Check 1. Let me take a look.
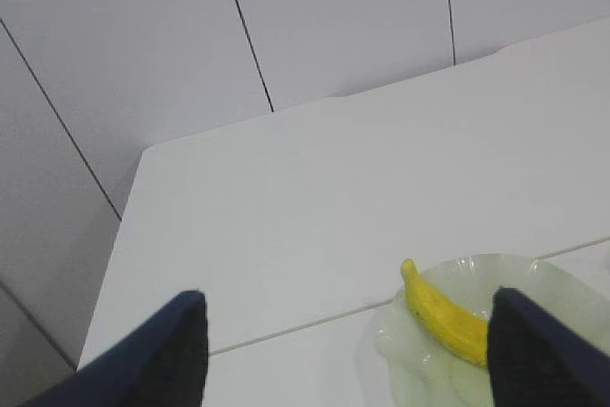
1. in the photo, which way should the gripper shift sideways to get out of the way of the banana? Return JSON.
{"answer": "left"}
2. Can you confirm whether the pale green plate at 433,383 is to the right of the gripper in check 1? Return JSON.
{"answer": true}
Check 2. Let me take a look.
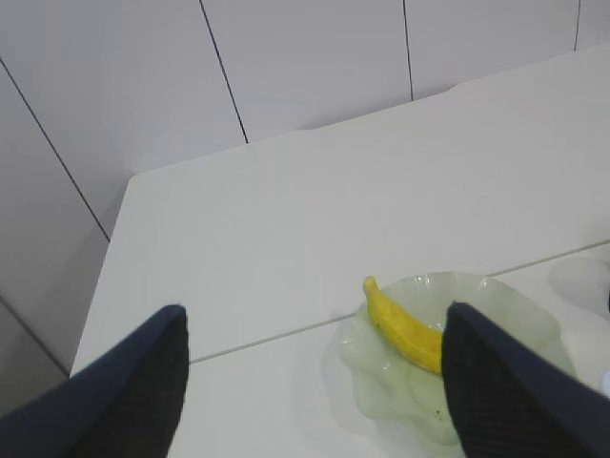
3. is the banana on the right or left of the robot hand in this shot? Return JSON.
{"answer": "right"}
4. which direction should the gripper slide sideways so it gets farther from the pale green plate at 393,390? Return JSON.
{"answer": "left"}
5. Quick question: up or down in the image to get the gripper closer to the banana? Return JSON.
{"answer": "down"}
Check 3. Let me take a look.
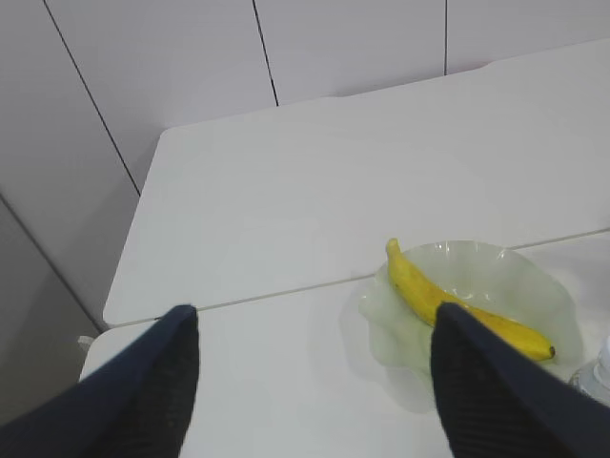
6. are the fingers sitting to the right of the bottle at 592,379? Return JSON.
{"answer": false}
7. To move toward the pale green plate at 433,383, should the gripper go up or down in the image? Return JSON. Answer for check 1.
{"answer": "down"}
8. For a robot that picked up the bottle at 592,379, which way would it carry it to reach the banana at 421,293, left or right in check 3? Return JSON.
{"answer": "left"}
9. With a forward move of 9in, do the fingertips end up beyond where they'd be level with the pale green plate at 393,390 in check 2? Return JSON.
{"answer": false}
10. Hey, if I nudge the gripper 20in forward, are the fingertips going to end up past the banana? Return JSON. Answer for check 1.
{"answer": true}
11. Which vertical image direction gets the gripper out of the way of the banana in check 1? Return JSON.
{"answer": "up"}
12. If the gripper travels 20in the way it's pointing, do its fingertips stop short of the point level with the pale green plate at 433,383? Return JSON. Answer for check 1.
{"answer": false}
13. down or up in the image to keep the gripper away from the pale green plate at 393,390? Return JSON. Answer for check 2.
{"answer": "up"}
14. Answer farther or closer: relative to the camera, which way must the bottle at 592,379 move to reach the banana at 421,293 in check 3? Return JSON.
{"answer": "farther"}
